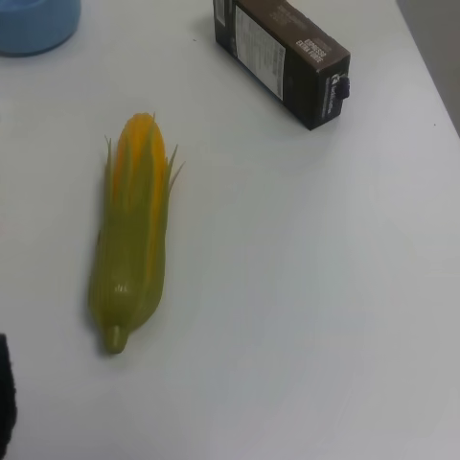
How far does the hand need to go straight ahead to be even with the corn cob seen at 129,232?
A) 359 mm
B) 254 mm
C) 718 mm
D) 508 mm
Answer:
B)
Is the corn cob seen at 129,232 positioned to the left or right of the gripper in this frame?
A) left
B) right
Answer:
A)
